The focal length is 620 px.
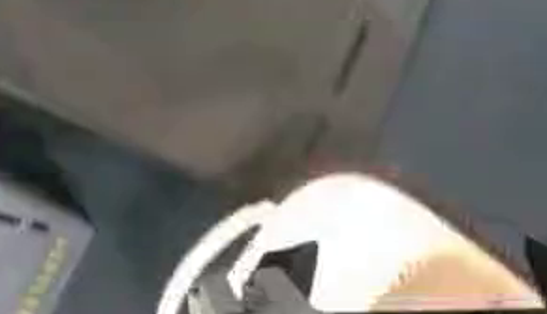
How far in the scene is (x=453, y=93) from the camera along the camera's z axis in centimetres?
73.3

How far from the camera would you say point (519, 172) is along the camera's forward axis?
650mm

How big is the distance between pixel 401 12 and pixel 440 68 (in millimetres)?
87

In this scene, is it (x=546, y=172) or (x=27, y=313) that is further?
(x=27, y=313)

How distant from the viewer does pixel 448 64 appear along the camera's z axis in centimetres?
75.0

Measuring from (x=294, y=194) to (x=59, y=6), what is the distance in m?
0.22

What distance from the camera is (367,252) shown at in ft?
1.67

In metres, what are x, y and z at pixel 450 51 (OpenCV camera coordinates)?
(0.223, -0.133, 0.754)

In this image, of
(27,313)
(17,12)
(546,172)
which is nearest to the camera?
(17,12)

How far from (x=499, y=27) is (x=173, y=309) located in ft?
1.60

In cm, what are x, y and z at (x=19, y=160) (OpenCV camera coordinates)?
(-45.2, 0.3, 125.3)

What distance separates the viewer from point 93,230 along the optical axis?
3.503 feet

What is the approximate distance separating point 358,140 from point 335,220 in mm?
254

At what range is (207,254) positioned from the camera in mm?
533

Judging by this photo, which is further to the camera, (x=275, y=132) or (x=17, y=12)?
(x=275, y=132)

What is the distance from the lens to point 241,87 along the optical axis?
23.39 inches

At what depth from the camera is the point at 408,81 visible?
2.556ft

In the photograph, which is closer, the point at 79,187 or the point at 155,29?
the point at 155,29

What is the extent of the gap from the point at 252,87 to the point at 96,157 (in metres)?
0.60

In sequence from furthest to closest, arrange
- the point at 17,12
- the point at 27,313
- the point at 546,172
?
the point at 27,313
the point at 546,172
the point at 17,12

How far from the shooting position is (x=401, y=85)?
781 mm

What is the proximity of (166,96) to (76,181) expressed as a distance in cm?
65.2

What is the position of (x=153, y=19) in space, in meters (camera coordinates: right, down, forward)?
(-0.091, -0.108, 0.508)
